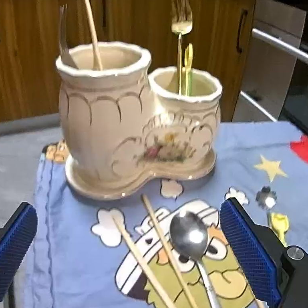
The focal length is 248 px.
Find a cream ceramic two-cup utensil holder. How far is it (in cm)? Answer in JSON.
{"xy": [129, 128], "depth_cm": 21.1}
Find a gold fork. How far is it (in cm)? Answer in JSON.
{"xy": [180, 32], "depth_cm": 28.2}
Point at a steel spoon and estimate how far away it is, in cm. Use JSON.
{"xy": [189, 237], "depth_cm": 22.2}
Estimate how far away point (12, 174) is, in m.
0.981
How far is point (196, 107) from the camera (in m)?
0.227
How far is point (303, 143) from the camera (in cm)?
35.3
